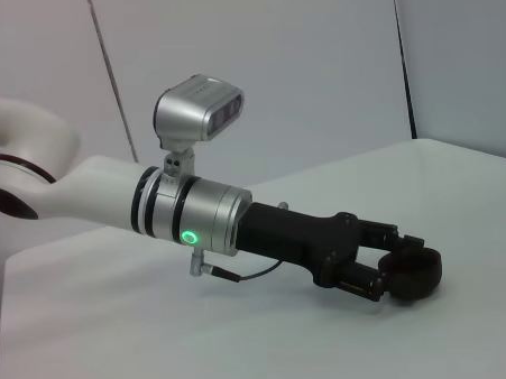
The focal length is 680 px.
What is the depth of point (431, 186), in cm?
80.9
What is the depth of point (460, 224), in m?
0.681
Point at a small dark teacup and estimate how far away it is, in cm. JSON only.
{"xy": [416, 274], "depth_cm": 52.9}
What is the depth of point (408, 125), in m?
1.031
